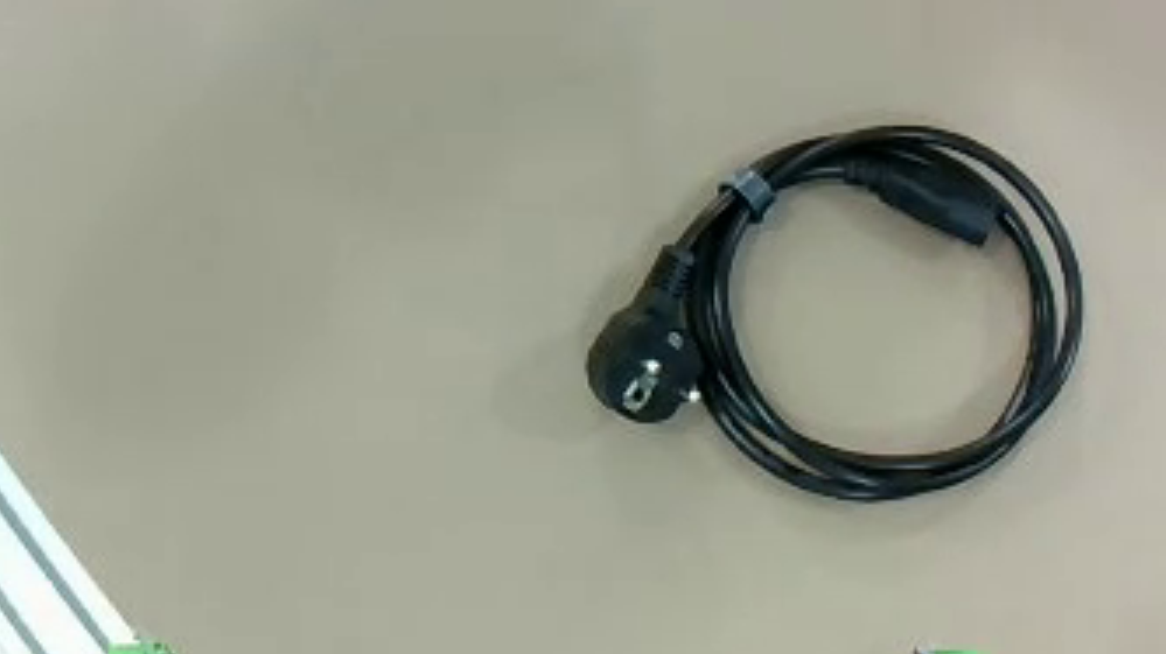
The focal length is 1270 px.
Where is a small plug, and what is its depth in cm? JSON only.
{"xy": [646, 361], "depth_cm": 43.5}
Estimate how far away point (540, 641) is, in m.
0.446
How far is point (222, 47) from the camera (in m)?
0.509
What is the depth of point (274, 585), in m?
0.453
